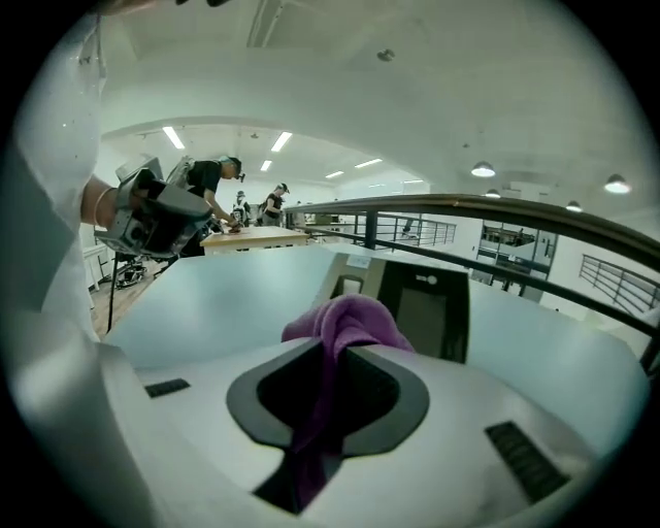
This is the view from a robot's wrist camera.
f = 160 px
Let me check the distance from the spot at pixel (432,284) to the cloth @ (347,318). Report lengths in metres.
Close to 0.099 m.
Say whether the spot at pixel (432,284) sits closer to the lens than the spot at pixel (458,352) does.
No
What's the camera's distance to the cloth @ (347,318), in metres?
0.104 m.
How far is the spot at pixel (424,170) beyond the spot at pixel (344,293) as seen from the camera, in metres?
That's about 3.164 m.
Depth reading at the spot at pixel (457,245), in metres?
I'd say 5.235 m.
Depth reading at the spot at pixel (460,275), in metres?
Approximately 0.132 m.
What depth does the camera see the spot at pixel (302,306) at, in metres?
0.282 m.
